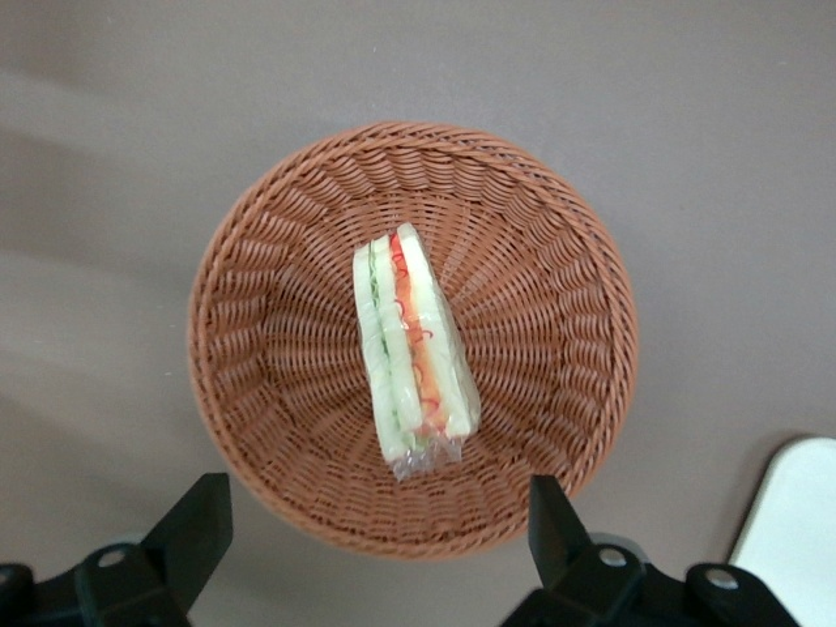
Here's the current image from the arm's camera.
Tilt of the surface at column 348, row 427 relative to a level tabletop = 6 deg
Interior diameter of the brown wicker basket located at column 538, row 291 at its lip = 0.273 m
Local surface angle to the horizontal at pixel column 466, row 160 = 68 deg
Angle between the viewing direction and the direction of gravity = 10 deg
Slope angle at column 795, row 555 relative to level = 0 deg
